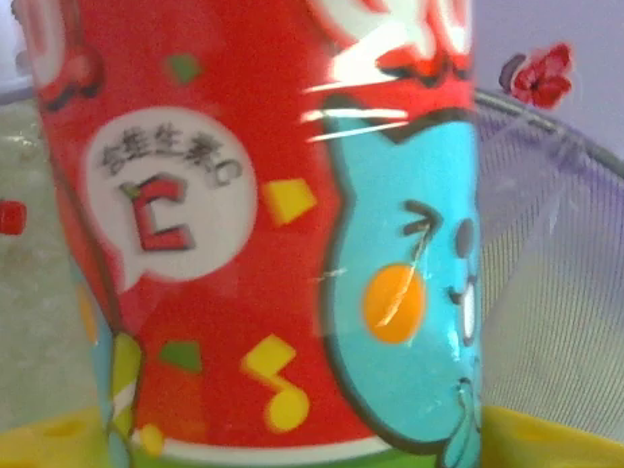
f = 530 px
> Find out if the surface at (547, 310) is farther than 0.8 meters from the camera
Nope.
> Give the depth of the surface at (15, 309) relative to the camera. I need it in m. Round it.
0.43 meters.
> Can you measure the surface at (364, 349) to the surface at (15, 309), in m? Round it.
0.45 meters.
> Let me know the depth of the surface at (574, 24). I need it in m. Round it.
0.62 meters.
